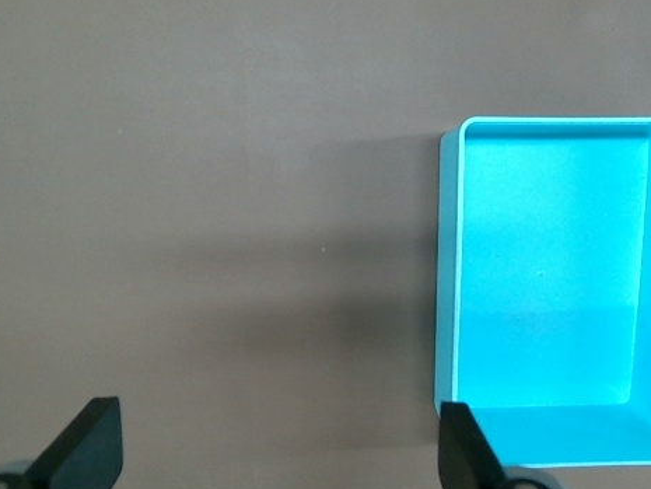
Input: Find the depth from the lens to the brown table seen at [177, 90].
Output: 0.536 m
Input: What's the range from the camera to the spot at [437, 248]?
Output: 0.574 m
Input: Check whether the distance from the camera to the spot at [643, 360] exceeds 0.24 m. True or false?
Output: True
